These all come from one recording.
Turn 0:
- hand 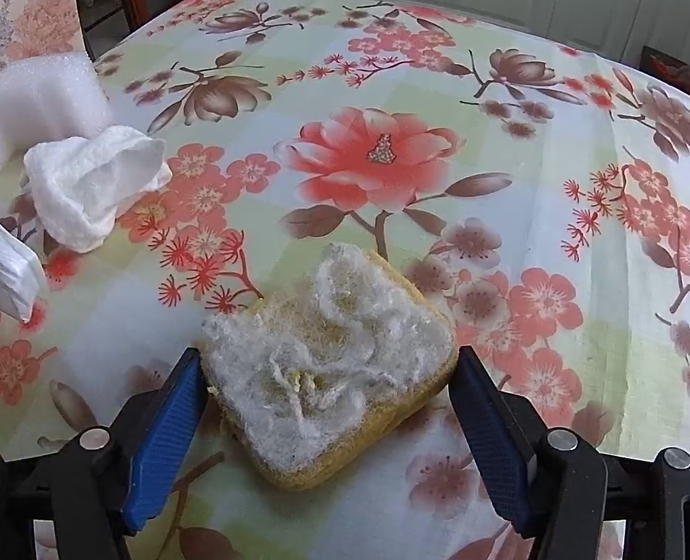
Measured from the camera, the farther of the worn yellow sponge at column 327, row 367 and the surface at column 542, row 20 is the surface at column 542, row 20.
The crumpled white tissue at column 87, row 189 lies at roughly 13 centimetres from the camera.
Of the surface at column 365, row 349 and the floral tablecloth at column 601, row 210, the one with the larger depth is the floral tablecloth at column 601, row 210.
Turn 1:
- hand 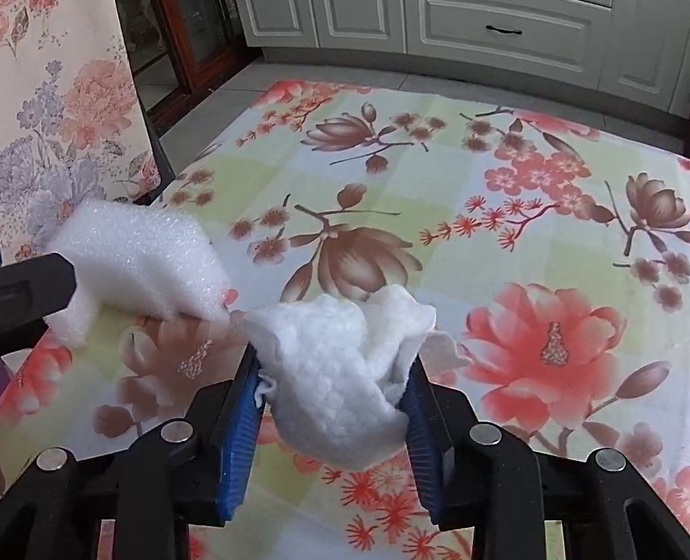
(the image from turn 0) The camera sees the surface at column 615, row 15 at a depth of 99 centimetres.
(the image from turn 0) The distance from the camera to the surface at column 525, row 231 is 16 centimetres.
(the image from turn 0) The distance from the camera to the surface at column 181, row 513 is 11 centimetres.
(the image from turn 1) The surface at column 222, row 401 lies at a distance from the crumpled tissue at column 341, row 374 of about 3 centimetres.
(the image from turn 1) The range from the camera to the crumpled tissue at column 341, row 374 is 10 centimetres.
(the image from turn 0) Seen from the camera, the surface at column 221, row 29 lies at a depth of 27 centimetres.
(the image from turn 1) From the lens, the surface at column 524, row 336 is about 18 centimetres away.
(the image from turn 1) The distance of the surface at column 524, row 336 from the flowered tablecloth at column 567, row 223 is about 8 centimetres.
